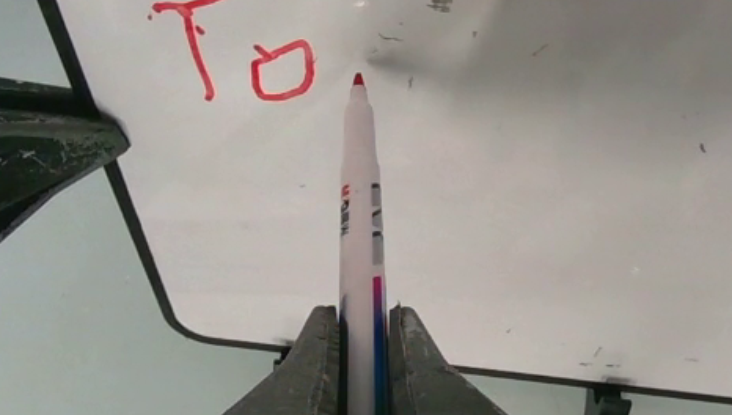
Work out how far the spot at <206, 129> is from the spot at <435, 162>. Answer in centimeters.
7.8
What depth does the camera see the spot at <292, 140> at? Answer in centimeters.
22.7
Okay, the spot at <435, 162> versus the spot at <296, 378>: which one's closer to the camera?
spot at <296, 378>
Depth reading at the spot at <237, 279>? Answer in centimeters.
29.0
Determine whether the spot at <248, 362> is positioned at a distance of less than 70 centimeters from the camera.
yes
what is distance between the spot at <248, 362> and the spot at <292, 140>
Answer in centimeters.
16.3
